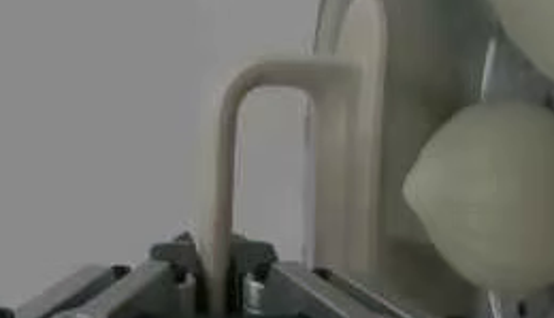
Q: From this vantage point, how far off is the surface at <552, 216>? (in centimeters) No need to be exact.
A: 27 centimeters
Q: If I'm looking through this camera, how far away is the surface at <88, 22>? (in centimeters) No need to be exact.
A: 50 centimeters
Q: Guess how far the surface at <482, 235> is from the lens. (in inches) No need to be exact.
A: 11 inches
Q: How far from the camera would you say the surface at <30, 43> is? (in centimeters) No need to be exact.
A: 49 centimeters
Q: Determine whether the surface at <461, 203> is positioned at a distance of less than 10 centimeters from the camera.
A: no
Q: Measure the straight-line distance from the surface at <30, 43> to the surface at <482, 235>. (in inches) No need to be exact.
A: 14 inches
